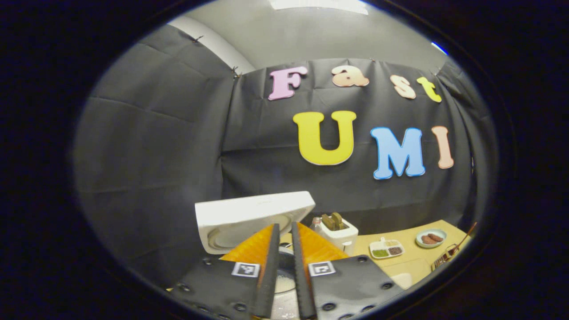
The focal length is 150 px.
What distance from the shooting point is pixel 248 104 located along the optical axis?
95.9cm

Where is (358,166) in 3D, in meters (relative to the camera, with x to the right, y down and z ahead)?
(0.378, 0.032, 0.661)

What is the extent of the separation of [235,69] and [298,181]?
1.367m

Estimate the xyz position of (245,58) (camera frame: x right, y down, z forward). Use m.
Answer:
(-0.761, -2.246, 1.966)

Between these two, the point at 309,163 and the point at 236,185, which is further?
the point at 236,185

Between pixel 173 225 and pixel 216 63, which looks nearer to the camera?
pixel 173 225

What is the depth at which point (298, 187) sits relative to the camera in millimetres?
750

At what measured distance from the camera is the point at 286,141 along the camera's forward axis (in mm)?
804

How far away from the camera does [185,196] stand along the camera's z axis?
0.627 m

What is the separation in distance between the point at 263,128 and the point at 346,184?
0.613 m

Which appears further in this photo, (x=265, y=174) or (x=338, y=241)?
(x=265, y=174)

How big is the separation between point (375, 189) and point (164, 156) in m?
1.093

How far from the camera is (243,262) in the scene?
7.2cm

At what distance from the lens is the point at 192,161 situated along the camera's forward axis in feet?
2.315

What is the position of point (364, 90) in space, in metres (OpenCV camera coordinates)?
(0.497, -0.500, 0.679)

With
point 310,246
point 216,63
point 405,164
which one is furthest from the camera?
point 216,63

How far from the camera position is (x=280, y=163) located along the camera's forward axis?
2.616 ft

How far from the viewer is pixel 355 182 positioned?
658mm

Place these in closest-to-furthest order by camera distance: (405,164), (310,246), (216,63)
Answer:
(310,246) → (405,164) → (216,63)

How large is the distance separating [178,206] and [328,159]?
0.860 metres

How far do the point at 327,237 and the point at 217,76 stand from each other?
4.486 ft

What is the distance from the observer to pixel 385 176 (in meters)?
0.599

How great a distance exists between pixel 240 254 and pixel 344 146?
71.6cm
